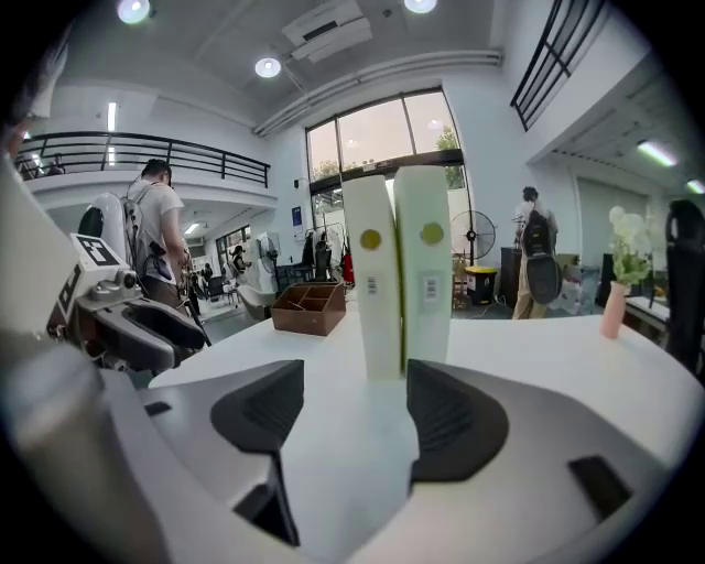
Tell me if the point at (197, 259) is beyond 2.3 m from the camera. yes
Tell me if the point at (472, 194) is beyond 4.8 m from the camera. no
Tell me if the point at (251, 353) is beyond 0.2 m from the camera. yes
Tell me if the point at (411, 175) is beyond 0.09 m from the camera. yes
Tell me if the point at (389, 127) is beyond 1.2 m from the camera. yes
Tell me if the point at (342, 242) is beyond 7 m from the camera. no
